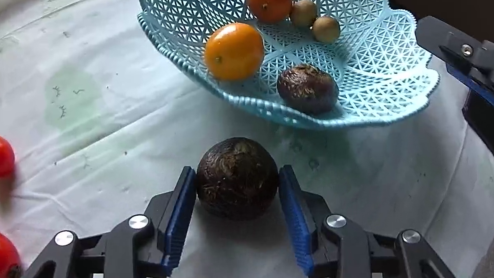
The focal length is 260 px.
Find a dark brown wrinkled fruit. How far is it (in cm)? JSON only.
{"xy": [237, 184], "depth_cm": 10.7}
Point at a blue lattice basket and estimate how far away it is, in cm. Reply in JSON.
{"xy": [386, 65], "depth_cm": 18.1}
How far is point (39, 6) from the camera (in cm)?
22.3
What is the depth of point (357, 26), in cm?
21.7
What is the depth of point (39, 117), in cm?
14.2
